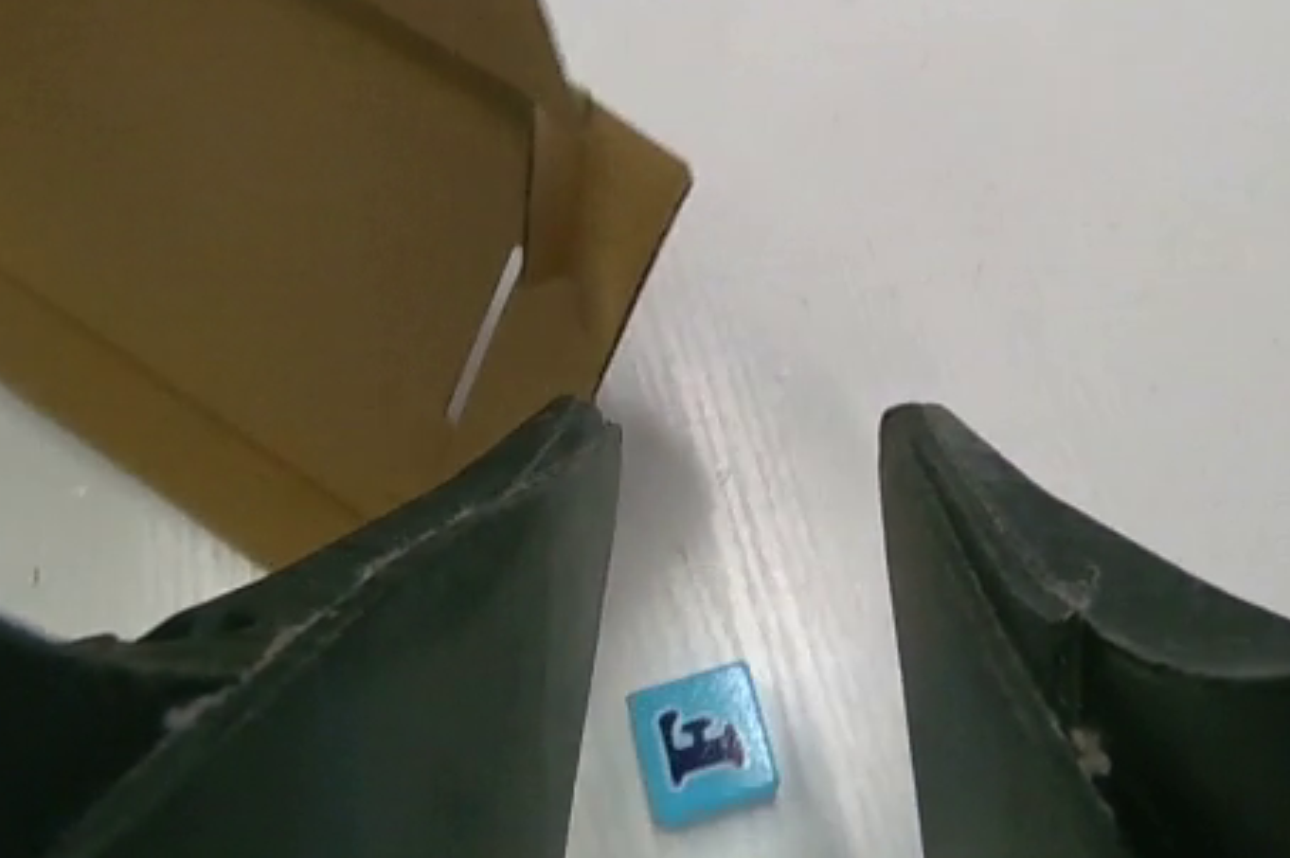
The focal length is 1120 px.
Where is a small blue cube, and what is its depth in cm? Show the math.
Location: (700, 731)
Opposite edges: (682, 680), (721, 814)
Size in pixels = sqrt((721 - 682)^2 + (814 - 680)^2) = 140 px
True size ≈ 2.9 cm
Depth = focal length * true size / size in pixels = 1120 * 2.9 / 140 = 23.2 cm
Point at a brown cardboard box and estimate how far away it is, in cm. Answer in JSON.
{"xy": [225, 123], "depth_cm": 26.5}
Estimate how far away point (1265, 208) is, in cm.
34.6
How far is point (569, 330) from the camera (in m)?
0.23
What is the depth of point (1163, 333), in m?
0.32
